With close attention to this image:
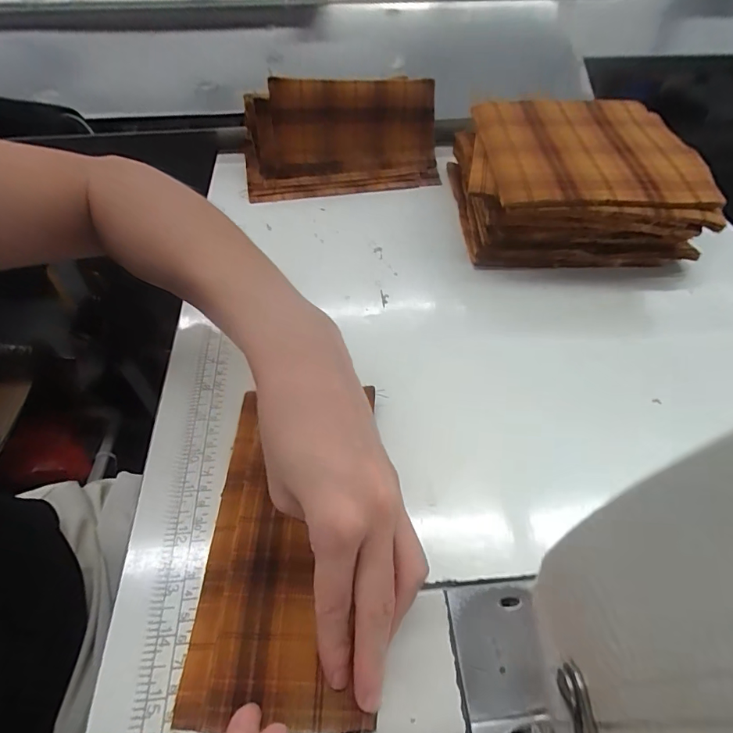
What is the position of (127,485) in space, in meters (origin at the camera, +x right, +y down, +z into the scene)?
(-0.241, 0.120, 0.443)

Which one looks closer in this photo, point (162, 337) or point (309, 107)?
point (309, 107)

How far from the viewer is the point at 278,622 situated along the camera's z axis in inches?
8.64

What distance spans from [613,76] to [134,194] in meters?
0.980

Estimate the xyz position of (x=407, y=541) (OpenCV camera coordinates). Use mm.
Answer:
(19, 80, 200)

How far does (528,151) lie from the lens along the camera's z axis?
0.395 meters

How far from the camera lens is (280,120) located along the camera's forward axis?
0.478 m

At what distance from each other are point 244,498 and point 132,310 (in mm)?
850

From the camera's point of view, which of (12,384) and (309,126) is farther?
(12,384)

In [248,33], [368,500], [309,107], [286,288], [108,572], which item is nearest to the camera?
[368,500]

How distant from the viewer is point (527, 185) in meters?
0.350

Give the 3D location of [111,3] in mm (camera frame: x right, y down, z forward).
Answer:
(-498, -708, 856)

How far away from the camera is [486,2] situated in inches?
29.77

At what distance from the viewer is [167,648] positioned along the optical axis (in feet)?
0.700

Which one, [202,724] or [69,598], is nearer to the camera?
[202,724]

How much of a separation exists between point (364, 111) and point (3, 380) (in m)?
0.832

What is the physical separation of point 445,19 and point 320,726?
3.257ft

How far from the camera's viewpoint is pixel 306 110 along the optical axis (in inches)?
18.67

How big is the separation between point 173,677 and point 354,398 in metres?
0.156

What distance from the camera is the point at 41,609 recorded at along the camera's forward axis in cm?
39.4

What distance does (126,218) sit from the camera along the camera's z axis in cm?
26.7

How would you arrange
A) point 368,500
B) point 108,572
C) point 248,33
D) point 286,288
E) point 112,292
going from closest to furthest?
1. point 368,500
2. point 286,288
3. point 108,572
4. point 248,33
5. point 112,292

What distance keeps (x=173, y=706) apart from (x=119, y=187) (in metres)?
0.287
